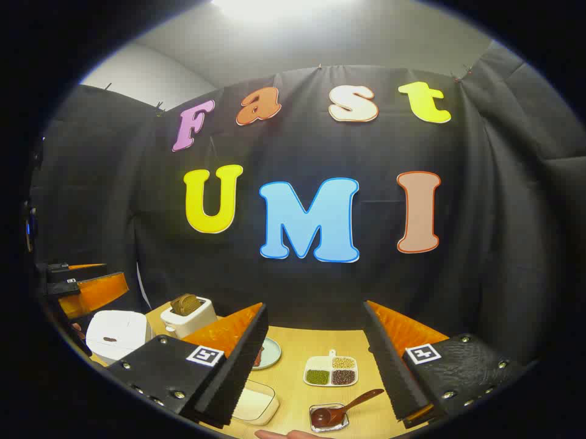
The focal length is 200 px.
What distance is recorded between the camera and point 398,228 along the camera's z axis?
55.7 centimetres

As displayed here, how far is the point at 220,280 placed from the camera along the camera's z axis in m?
0.773

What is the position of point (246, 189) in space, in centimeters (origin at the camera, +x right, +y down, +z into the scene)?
(-17.7, -13.0, 72.6)

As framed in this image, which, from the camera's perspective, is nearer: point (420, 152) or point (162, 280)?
point (420, 152)

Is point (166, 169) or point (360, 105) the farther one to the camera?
point (166, 169)

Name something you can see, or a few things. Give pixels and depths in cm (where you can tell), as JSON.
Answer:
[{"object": "white toaster", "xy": [188, 314], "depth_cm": 53.9}, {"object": "small clear dish", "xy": [329, 417]}]

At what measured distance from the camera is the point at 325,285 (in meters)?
0.644

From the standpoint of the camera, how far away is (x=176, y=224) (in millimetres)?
827

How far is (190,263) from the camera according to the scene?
0.812 m

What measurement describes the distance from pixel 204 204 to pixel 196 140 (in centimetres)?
37.2

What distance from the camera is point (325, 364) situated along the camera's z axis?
44.8cm

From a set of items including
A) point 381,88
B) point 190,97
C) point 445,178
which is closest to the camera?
point 445,178

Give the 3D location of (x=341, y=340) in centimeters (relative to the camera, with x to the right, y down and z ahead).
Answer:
(16.6, 50.9, 57.7)

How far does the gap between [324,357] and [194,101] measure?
1.488m

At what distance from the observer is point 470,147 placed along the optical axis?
1.478ft

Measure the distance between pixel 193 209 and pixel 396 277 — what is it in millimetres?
874

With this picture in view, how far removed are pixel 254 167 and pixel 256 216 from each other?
0.214m

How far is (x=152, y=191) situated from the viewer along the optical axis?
88.2cm
